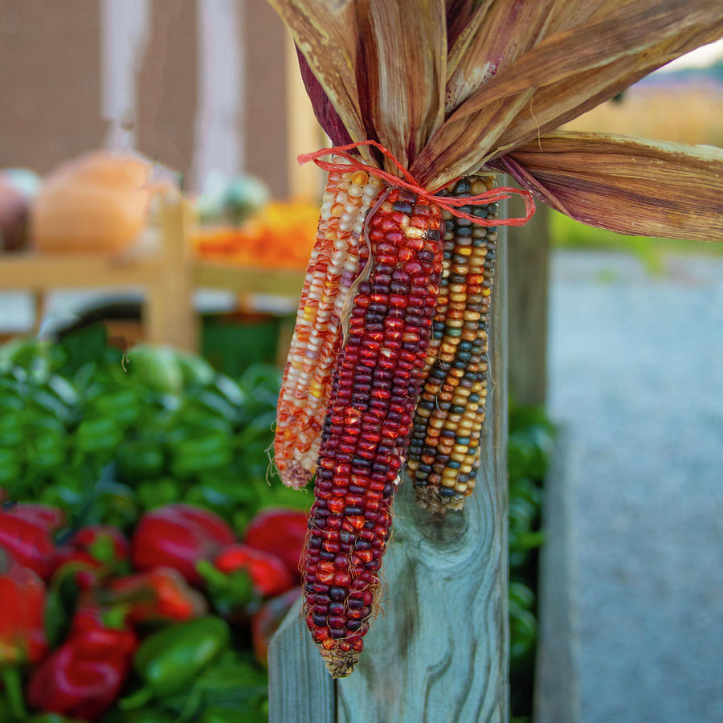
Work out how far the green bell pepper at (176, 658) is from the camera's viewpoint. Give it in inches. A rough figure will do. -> ~33 inches.
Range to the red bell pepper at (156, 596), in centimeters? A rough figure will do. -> ~91 centimeters.
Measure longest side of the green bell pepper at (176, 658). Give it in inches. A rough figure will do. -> ~4 inches.
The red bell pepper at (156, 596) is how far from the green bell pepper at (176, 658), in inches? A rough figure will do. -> ~3 inches.
